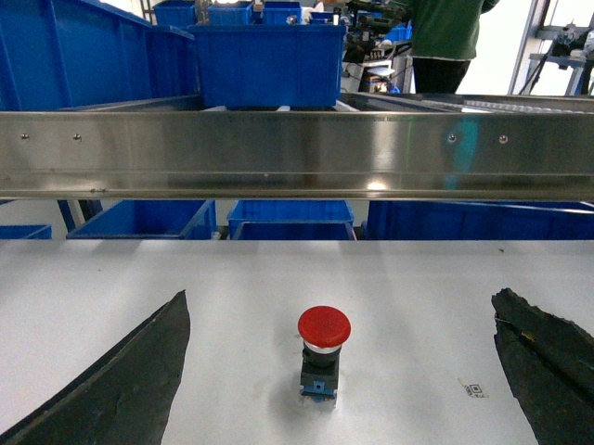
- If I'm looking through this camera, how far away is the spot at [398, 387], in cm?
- About 30.9 cm
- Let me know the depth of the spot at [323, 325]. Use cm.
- About 27.2 cm
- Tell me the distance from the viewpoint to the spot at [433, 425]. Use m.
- About 0.281 m
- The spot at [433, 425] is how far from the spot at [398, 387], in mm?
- About 39 mm
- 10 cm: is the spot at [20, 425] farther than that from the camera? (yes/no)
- No
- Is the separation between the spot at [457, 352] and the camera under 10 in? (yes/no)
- No
